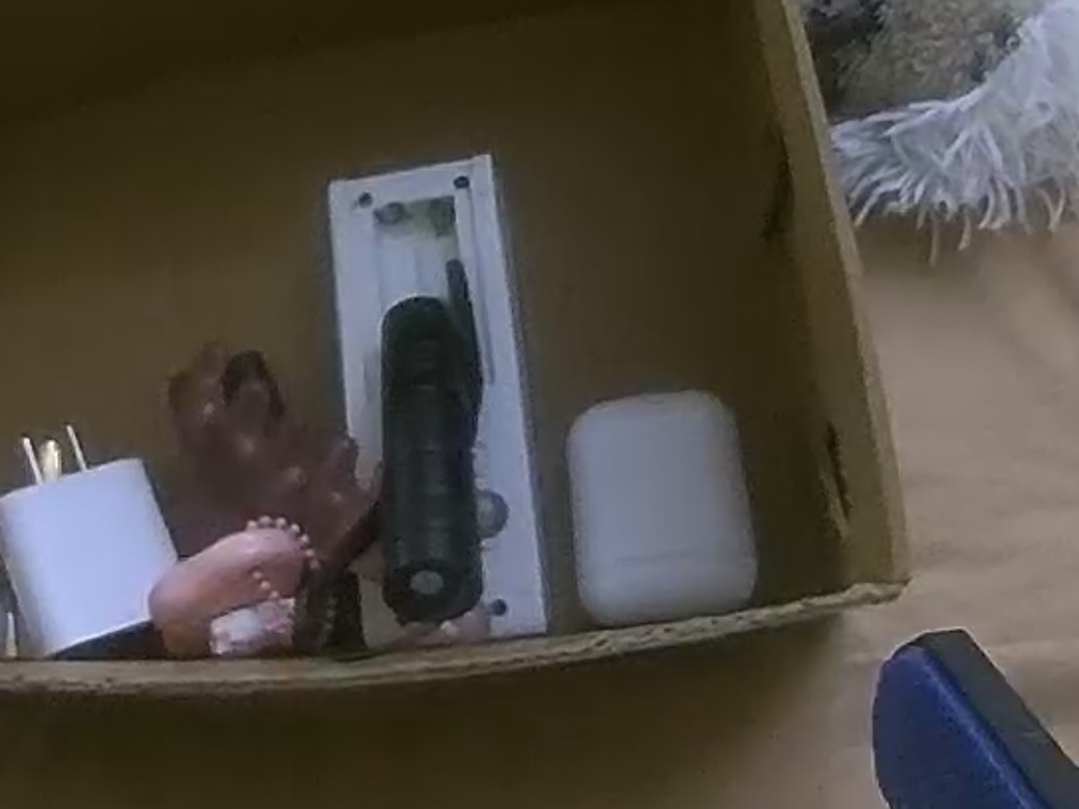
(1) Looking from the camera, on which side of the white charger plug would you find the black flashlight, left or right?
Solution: right
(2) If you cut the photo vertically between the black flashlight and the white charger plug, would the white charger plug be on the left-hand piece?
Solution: yes
